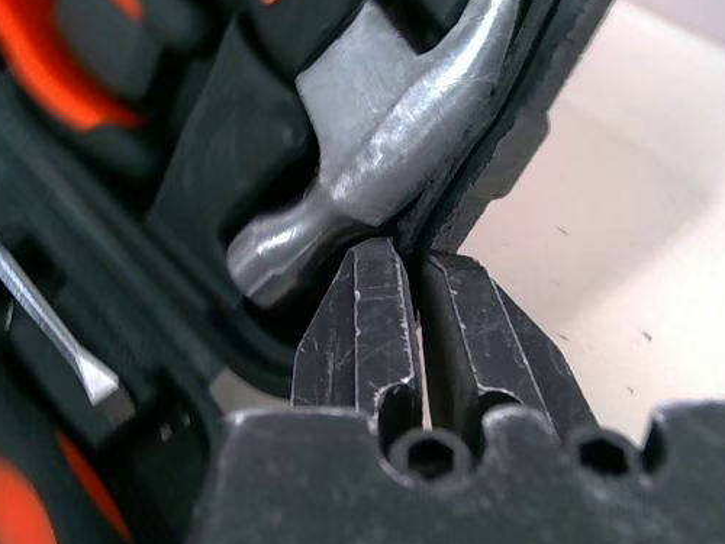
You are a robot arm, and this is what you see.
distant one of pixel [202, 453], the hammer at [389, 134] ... Pixel [202, 453]
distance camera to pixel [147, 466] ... 5.3 inches
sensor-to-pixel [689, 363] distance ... 5.8 inches
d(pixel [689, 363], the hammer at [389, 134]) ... 4.1 inches
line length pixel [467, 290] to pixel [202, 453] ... 3.2 inches
